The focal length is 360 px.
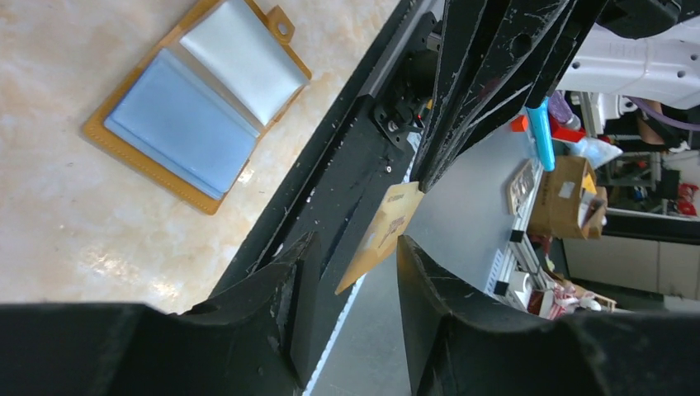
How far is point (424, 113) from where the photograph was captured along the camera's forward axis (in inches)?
19.41

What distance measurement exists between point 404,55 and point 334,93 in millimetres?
124

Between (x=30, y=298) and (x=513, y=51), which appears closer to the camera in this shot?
(x=513, y=51)

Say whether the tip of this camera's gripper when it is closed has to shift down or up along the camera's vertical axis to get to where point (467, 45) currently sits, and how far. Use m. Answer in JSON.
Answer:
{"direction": "up", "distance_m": 0.087}

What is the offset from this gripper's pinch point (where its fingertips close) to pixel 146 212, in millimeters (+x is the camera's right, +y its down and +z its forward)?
(-150, -9, 104)

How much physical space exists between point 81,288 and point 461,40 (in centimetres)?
26.8

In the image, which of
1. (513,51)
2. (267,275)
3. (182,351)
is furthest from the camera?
(513,51)

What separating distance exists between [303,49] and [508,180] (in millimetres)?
553

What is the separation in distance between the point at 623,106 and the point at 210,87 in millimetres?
1333

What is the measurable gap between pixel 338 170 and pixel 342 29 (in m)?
0.15

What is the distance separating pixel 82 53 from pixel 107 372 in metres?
0.26

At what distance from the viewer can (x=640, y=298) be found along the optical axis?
3.56m

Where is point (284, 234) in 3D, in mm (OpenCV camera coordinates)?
(-69, 36, 346)

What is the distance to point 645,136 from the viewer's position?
1.29 metres

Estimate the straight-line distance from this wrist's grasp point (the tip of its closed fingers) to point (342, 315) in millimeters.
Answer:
279

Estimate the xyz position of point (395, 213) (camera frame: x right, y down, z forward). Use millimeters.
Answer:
(19, 7, 173)

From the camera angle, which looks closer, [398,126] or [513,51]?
[513,51]

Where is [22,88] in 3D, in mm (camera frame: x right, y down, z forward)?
(-191, -63, 202)

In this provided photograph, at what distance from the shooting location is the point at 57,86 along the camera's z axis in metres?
0.21

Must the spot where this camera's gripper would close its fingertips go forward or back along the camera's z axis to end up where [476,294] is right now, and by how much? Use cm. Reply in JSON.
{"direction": "back", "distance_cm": 6.4}

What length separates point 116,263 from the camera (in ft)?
0.79

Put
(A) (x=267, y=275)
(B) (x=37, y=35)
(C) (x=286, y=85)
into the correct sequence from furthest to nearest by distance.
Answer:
(C) (x=286, y=85) > (B) (x=37, y=35) > (A) (x=267, y=275)

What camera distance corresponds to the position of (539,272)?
0.85 metres

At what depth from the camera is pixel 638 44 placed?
0.35 metres

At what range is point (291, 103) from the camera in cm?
33.7

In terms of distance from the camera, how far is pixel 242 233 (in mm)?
311
